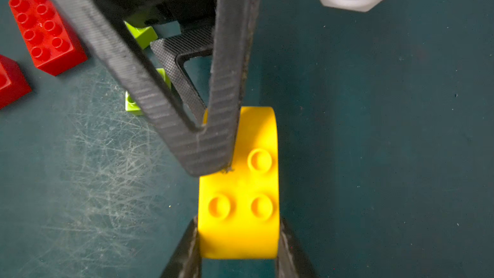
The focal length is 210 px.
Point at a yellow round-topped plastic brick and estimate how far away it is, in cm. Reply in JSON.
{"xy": [237, 192], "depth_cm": 8.5}
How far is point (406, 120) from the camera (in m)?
0.210
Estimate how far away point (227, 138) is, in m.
0.076
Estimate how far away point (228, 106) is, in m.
0.074
